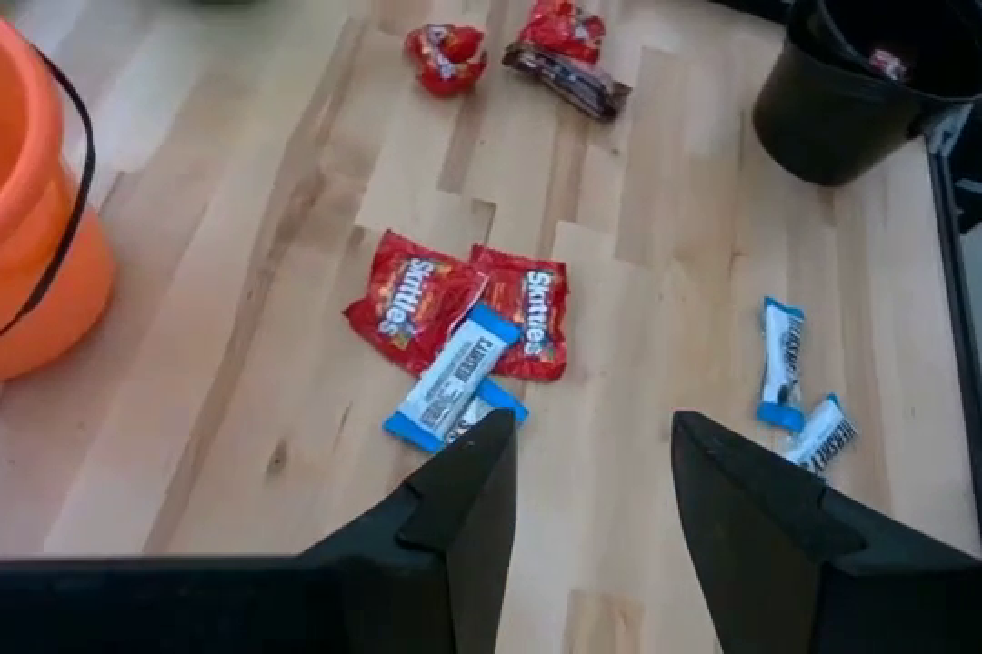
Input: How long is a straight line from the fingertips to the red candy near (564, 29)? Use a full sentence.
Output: Right now, the red candy near (564, 29) is 42.9 cm from the gripper tips.
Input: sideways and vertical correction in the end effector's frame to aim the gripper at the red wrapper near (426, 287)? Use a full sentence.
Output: The sideways and vertical offset from the gripper's axis to the red wrapper near (426, 287) is 8.2 cm left and 4.1 cm down.
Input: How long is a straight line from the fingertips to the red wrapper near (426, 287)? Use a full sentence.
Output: Right now, the red wrapper near (426, 287) is 26.5 cm from the gripper tips.
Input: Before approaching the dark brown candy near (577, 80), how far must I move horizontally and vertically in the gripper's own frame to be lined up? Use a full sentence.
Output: Aligning the claw with the dark brown candy near (577, 80) in gripper coordinates takes 1.4 cm right and 8.3 cm up.
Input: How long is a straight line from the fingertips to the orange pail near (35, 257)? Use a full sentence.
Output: Right now, the orange pail near (35, 257) is 26.1 cm from the gripper tips.
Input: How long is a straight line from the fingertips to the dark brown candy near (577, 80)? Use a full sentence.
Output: Right now, the dark brown candy near (577, 80) is 39.6 cm from the gripper tips.
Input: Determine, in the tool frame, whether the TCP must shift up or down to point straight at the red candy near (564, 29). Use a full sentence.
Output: In gripper coordinates, pointing straight at the red candy near (564, 29) requires the gripper to move up.
